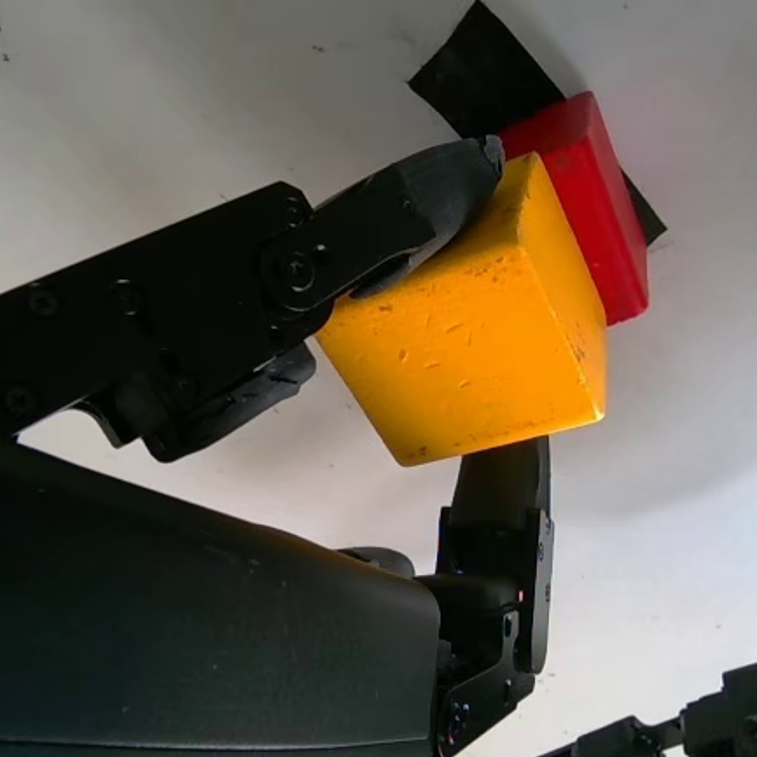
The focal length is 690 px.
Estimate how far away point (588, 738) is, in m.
0.252
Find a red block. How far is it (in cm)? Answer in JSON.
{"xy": [586, 201], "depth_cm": 15.7}
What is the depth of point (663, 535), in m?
0.281
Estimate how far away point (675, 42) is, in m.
0.176
